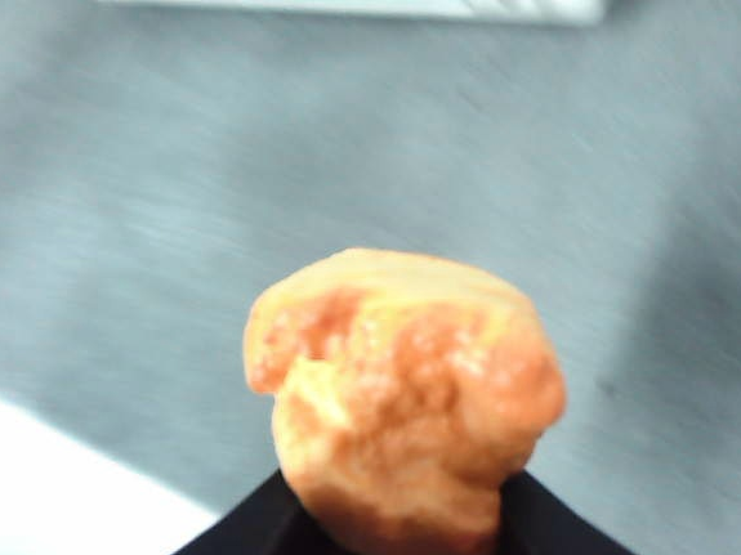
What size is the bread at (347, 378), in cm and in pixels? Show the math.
True span ≈ 4.5 cm
Opposite edges: (246, 328), (522, 465)
Apparent span = sqrt((522 - 246)^2 + (465 - 328)^2) = 308 px
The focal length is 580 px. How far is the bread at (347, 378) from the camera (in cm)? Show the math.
Distance = focal length * true span / apparent span = 580 * 4.5 / 308 = 8.5 cm
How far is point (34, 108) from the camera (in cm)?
48.1
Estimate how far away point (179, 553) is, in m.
0.08
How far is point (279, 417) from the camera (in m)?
0.09
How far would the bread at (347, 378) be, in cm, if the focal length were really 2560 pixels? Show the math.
Distance = focal length * true span / apparent span = 2560 * 4.5 / 308 = 37.4 cm
